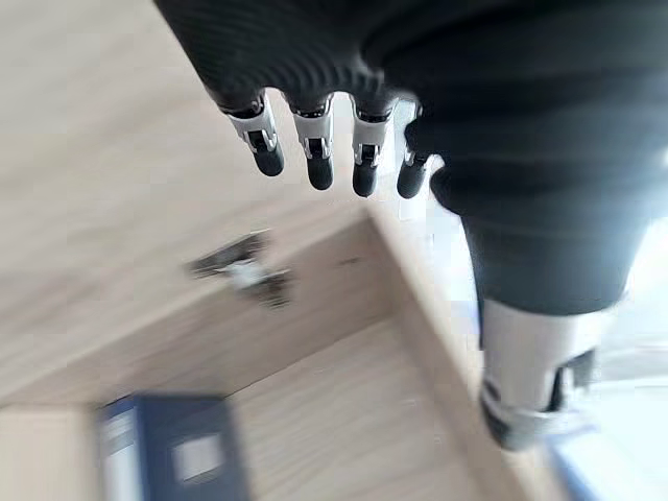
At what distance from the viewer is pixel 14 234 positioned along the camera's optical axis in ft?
0.587

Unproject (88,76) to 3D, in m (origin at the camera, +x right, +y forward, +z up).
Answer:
(-0.113, 0.144, 0.086)

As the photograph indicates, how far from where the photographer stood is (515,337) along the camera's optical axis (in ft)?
0.221

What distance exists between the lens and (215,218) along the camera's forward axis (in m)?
0.214

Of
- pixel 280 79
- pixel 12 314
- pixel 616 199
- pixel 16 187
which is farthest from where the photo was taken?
pixel 12 314

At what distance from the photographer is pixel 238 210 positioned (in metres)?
0.216

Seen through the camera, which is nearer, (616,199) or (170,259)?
(616,199)

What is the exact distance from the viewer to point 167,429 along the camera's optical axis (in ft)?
1.356

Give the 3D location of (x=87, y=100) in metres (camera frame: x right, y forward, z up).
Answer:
(-0.118, 0.150, 0.078)

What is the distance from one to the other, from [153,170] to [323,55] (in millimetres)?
154

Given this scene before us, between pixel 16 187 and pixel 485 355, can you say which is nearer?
pixel 485 355

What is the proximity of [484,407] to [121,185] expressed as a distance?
20.3 cm

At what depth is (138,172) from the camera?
17.9cm

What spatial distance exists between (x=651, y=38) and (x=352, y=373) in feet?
1.738

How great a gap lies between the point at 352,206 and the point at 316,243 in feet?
0.140

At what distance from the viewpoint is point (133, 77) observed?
0.150m

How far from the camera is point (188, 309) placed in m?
0.266
